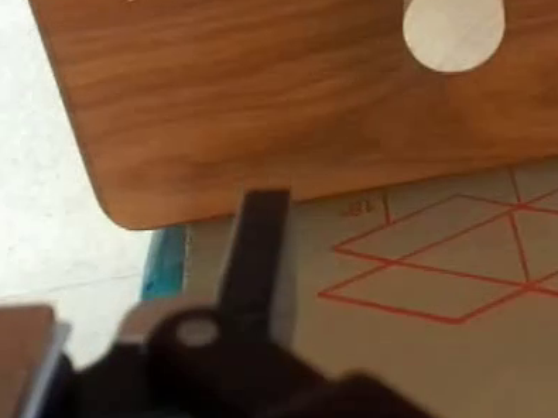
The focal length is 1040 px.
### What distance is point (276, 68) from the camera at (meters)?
About 0.395 meters from the camera.

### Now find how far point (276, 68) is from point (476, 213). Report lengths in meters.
Somewhere around 0.096 meters.

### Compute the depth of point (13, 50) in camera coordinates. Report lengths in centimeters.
The camera is 120.4 centimeters from point (13, 50).

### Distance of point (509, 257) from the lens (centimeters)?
Around 37.3 centimeters.

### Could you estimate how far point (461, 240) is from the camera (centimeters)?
About 38.8 centimeters.

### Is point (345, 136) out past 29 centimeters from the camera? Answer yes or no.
yes

